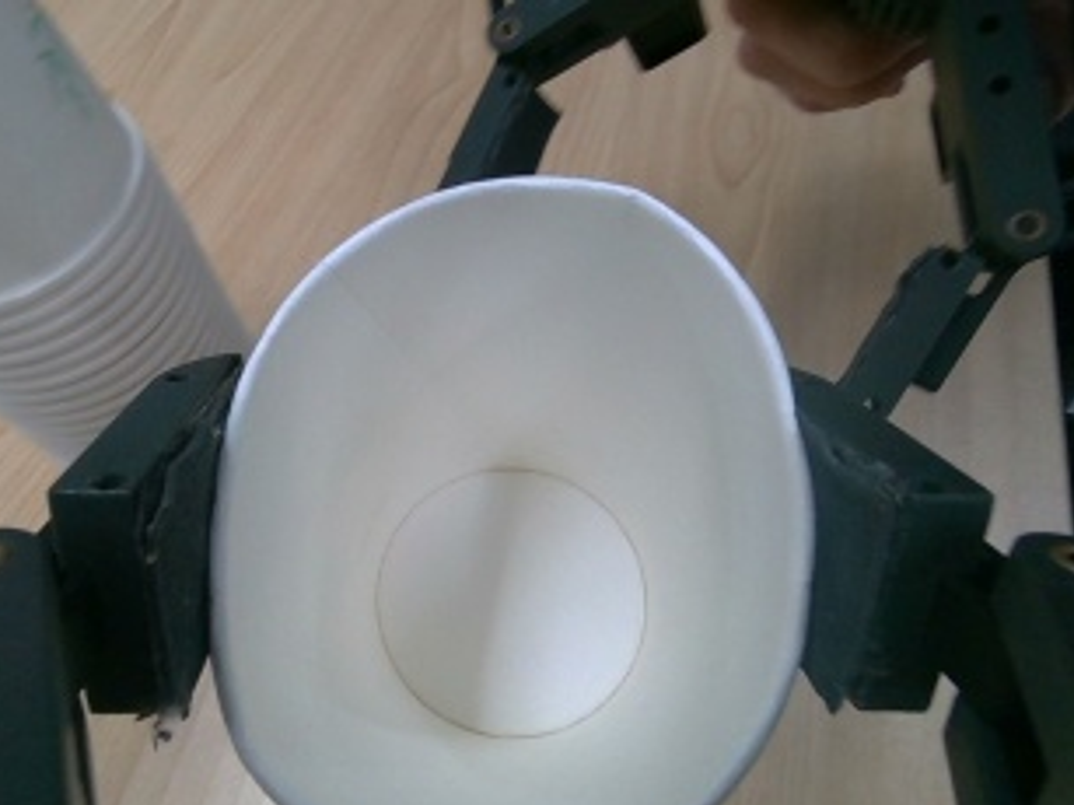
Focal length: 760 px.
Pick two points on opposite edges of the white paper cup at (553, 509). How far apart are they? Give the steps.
True span ~ 6.8 cm
Edges: (218, 509), (809, 509)
Span in pixels = 809 - 218 = 591 px
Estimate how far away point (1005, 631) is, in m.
0.065
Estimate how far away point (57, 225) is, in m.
0.155
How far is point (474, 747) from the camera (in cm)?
10.6
